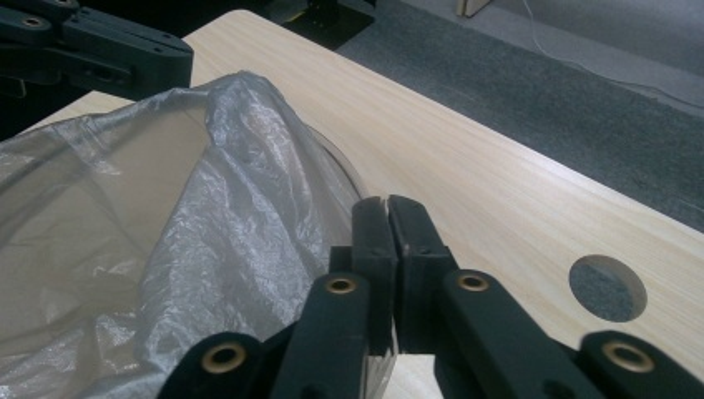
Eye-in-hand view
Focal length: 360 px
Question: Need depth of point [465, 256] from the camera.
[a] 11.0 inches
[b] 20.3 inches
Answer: [a]

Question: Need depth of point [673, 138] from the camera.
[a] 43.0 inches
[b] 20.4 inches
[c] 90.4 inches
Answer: [a]

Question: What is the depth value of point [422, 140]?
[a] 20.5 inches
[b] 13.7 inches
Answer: [b]

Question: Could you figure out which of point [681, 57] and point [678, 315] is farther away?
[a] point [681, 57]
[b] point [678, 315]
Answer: [a]

